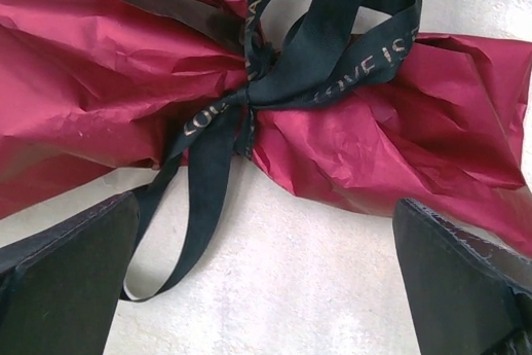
After the wrist spins the camera 180 degrees about its viewing axis, where does the wrapping paper near <28, 85> appear, left or right?
right

For someone facing the lens head-on, which arm, left or right, would have to reach across their body to touch the wrapping paper near <28, 85>?
left

